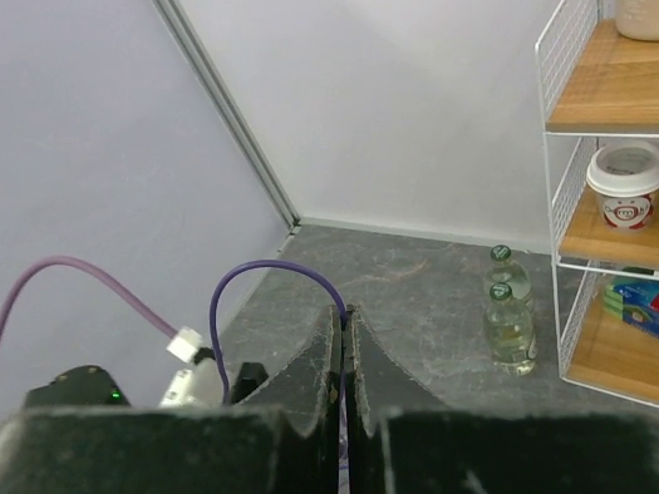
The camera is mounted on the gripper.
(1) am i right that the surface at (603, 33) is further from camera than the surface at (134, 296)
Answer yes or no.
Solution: No.
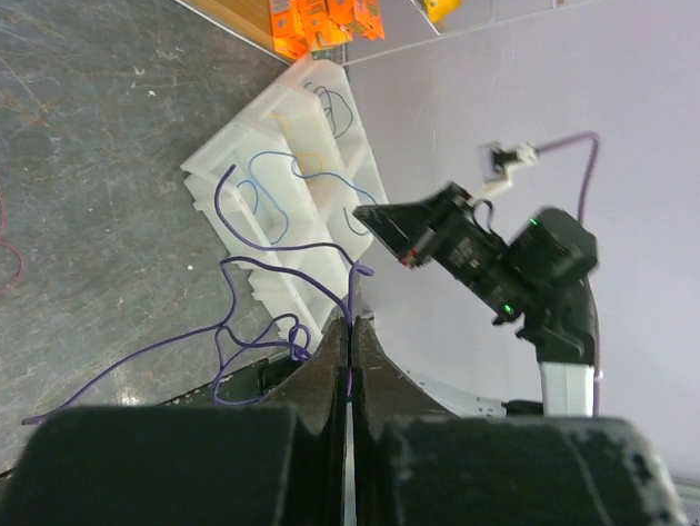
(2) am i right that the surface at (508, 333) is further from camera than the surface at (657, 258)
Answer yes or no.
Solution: Yes.
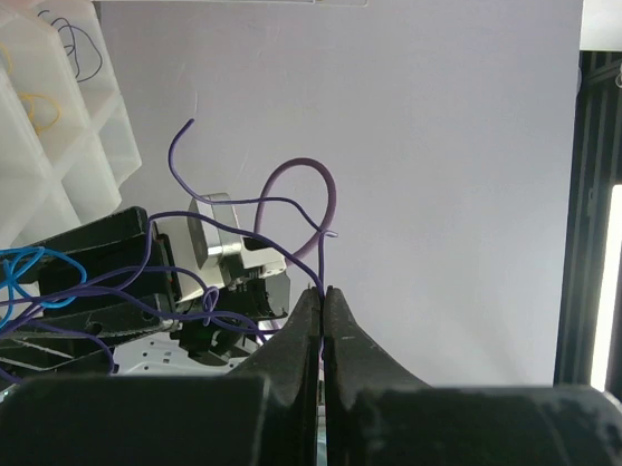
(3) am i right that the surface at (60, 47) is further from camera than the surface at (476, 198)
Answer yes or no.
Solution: No.
